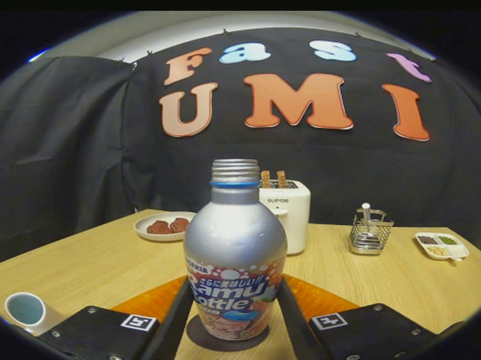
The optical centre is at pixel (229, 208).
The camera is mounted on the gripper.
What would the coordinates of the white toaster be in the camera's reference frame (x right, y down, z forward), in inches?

3.9, -0.6, 14.0

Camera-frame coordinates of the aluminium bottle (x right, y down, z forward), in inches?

0.1, 0.8, 4.2

